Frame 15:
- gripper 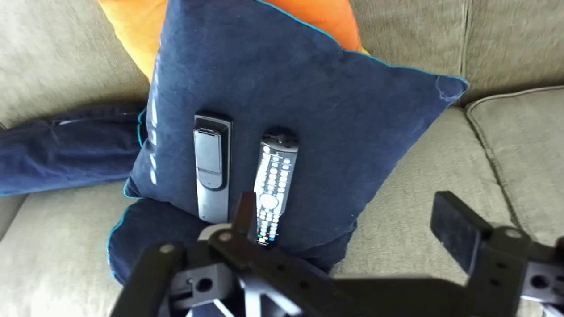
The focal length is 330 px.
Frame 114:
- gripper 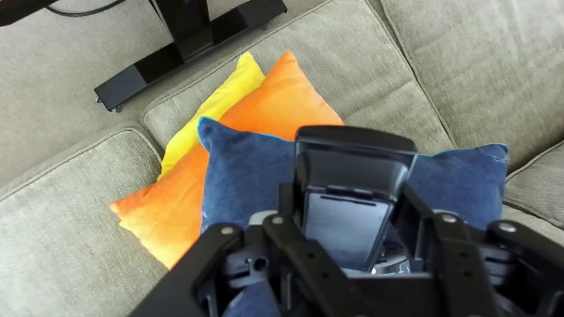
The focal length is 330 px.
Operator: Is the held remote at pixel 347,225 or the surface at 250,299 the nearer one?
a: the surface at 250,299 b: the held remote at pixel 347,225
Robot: b
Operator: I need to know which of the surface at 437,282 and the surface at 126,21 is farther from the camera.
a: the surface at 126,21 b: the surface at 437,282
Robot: a
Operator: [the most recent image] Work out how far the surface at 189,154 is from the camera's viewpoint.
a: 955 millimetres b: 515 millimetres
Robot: b
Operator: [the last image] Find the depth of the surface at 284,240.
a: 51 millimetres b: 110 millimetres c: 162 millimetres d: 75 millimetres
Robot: b
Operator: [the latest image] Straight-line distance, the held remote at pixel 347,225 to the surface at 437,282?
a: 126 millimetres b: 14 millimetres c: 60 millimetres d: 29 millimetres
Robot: c
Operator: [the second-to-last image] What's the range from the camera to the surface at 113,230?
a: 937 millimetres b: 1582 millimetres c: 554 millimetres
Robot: c
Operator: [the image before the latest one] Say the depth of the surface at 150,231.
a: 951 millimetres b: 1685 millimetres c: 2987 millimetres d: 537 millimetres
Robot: d
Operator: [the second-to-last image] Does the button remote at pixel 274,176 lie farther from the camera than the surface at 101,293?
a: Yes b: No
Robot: b
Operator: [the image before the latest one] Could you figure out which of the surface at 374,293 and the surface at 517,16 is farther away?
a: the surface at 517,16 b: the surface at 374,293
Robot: a
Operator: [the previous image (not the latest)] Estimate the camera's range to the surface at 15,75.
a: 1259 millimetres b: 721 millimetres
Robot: b
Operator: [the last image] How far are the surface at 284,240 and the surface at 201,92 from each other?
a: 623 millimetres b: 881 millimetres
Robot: a
